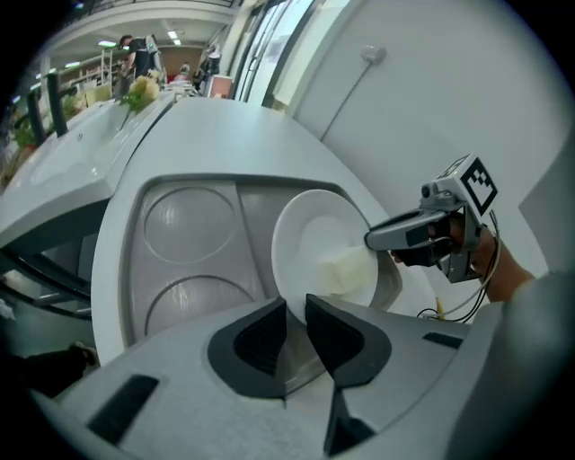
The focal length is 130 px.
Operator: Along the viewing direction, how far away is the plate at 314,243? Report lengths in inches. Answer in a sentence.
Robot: The picture puts the plate at 314,243 at a depth of 5.6 in.
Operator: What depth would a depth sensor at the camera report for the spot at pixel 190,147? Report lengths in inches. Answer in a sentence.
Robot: The spot at pixel 190,147 appears at a camera distance of 7.5 in.
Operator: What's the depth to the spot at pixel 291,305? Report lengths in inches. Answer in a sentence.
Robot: In this image, the depth of the spot at pixel 291,305 is roughly 4.4 in.
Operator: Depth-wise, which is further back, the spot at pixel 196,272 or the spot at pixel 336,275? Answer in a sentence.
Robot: As for the spot at pixel 196,272 and the spot at pixel 336,275, the farther away is the spot at pixel 336,275.
